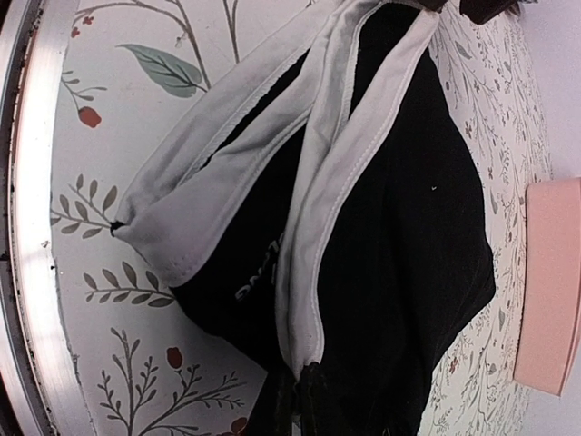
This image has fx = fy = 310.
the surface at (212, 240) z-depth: 4 in
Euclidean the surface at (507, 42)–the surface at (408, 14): 15 in
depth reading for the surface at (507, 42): 14 in
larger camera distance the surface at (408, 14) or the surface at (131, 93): the surface at (408, 14)
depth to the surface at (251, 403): 4 in
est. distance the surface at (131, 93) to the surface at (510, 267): 14 in
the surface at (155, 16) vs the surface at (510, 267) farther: the surface at (510, 267)
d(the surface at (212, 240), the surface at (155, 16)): 3 in
